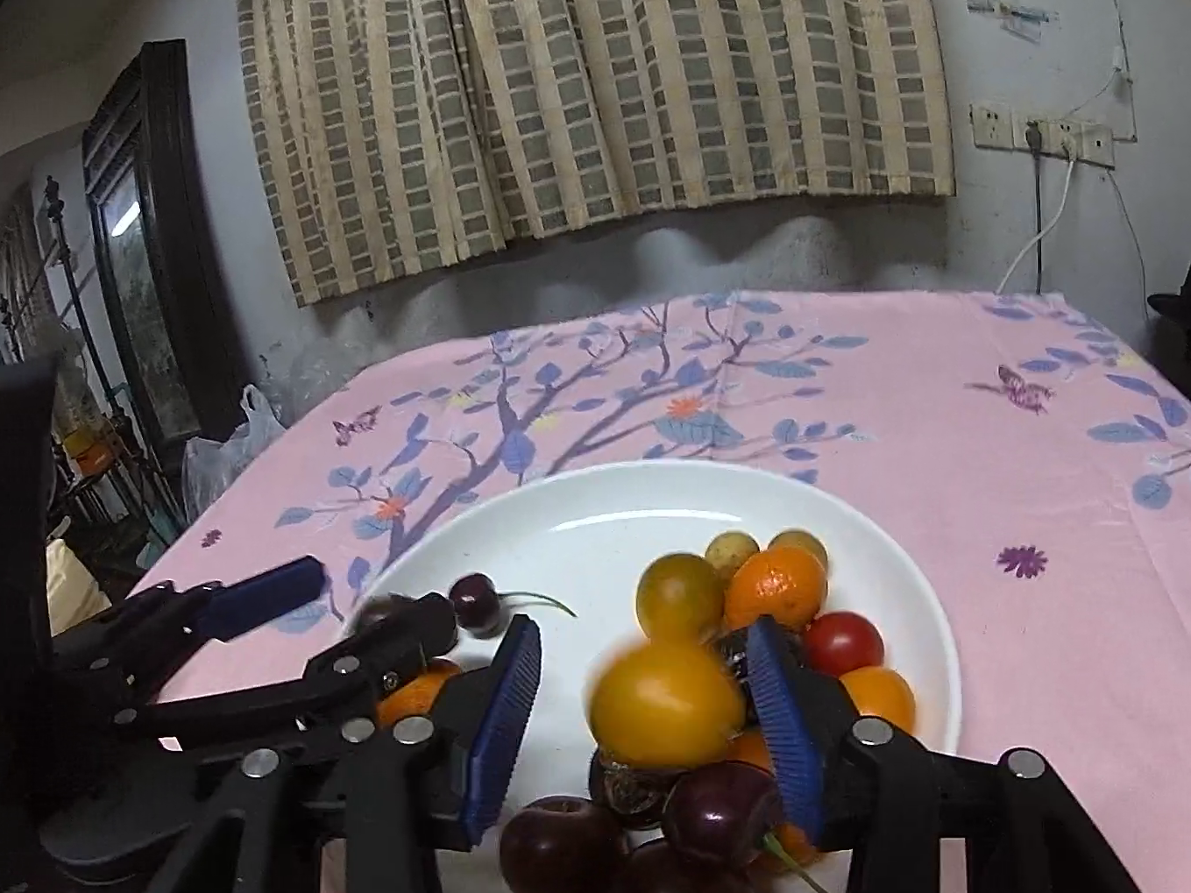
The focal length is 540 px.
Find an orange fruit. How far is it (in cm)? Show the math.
Location: (781, 581)
Opposite edges: (728, 587), (827, 588)
Size in the image = sqrt((827 - 728)^2 + (588 - 587)^2) = 99 px
Physical size ≈ 3.7 cm
Distance = focal length * physical size / size in the image = 540 * 3.7 / 99 = 20.2 cm
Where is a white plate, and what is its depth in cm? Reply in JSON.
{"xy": [577, 537], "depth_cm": 28.3}
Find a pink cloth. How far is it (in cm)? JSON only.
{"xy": [1097, 636], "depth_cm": 16.5}
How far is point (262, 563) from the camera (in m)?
0.338
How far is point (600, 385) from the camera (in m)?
0.456
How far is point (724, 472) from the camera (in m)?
0.277
